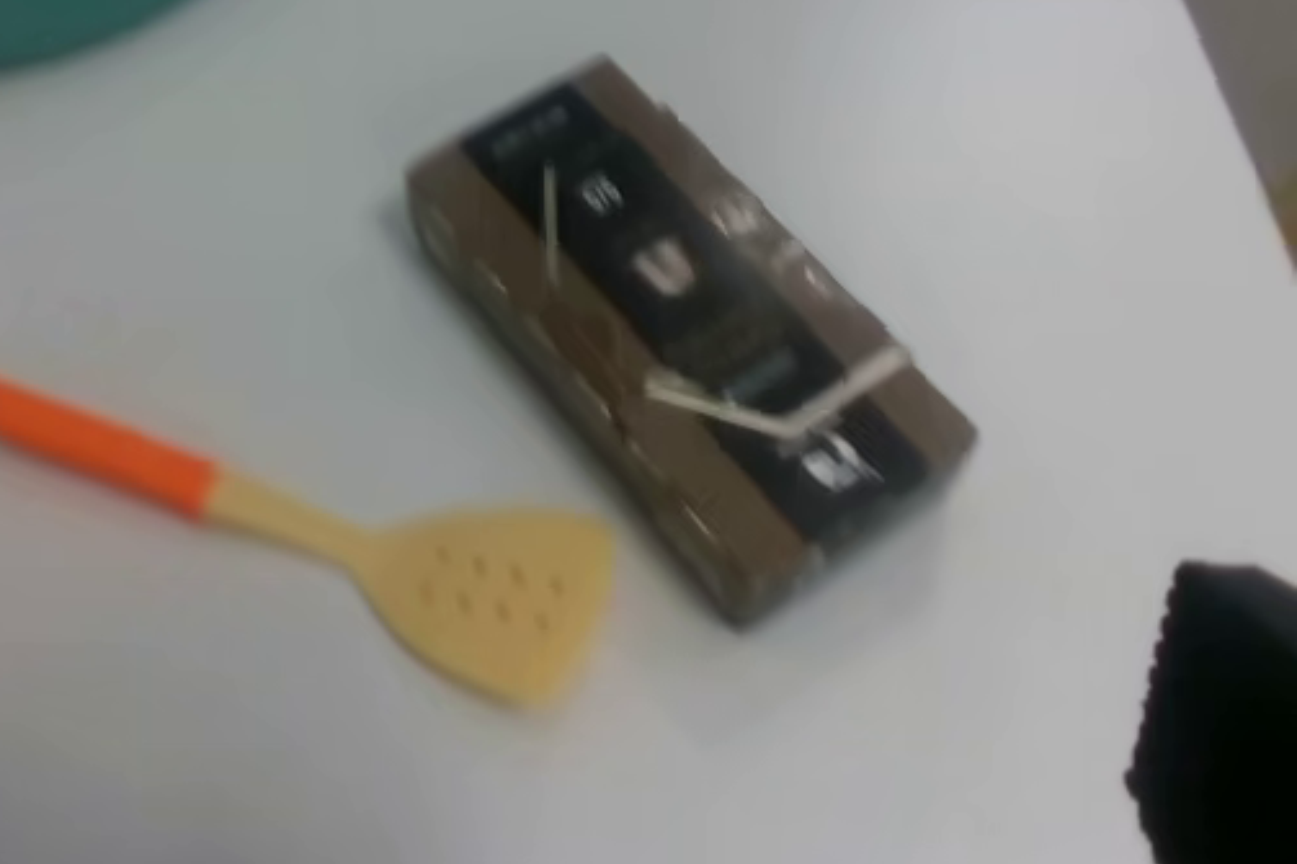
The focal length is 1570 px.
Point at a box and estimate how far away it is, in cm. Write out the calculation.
Location: (689, 328)
Endpoints: (511, 110), (864, 540)
Apparent size = √((864 - 511)² + (540 - 110)²) = 556 px
Actual size ≈ 14.3 cm
Depth = focal length · actual size / apparent size = 1570 · 14.3 / 556 = 40.4 cm
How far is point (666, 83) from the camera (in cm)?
47.7
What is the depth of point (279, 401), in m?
0.418
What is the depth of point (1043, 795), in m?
0.359
